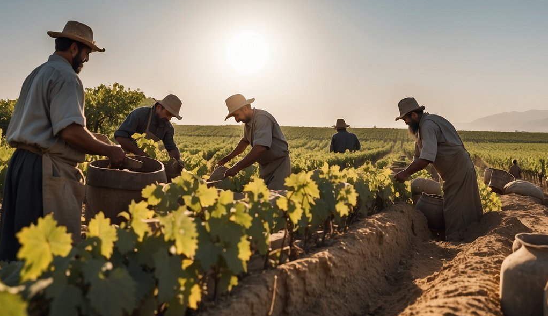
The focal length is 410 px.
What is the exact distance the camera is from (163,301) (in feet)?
6.54

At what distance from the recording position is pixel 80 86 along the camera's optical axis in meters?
3.20

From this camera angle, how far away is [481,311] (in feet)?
8.53

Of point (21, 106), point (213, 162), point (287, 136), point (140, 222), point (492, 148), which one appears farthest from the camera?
point (287, 136)

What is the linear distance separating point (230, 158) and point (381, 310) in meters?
3.48

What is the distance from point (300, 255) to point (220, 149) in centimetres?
2424

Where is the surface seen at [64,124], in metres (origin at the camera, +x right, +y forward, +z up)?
(-1.48, 2.98, 0.24)

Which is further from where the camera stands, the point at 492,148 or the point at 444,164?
the point at 492,148

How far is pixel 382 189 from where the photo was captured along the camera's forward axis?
6092 millimetres

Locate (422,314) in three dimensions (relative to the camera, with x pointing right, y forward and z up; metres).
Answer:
(0.94, 2.54, -0.99)

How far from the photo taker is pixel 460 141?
6.09m

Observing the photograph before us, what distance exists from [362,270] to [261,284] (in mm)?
1538

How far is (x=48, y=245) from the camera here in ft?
5.71

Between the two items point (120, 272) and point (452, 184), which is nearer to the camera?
point (120, 272)

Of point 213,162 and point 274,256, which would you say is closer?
point 274,256

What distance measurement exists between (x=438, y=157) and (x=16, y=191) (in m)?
5.28

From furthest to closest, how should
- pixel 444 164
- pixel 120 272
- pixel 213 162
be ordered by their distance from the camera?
1. pixel 213 162
2. pixel 444 164
3. pixel 120 272

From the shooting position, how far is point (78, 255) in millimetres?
2176

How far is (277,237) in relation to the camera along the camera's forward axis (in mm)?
3611

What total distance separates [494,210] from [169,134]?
5.52 metres

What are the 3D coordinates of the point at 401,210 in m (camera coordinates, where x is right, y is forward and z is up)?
(1.97, 6.19, -0.81)

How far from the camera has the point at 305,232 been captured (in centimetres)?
378

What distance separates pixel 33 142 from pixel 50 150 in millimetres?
127
